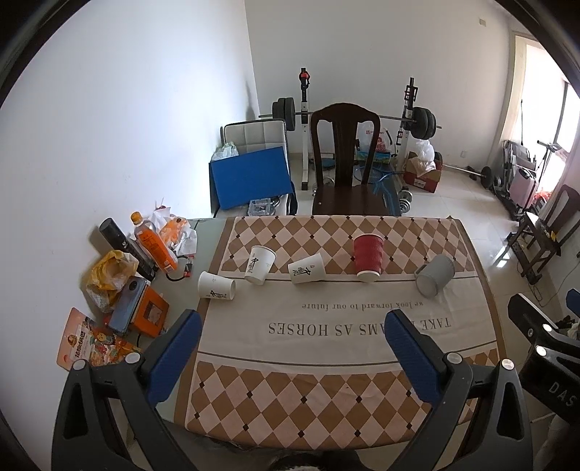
[request] Turning the image 90 degrees clockwise, in which half would the orange bottle located at (145, 233) land, top or bottom?
[reply] Top
[request] Which side of the white cup located at (262, 257) is the orange bottle located at (145, 233) not on, right or left?
[reply] Right
[request] Which way would a fan aimed from the red cup located at (367, 244) at the white cup located at (262, 257) push the air, right or left as seen by the camera?
[reply] Left
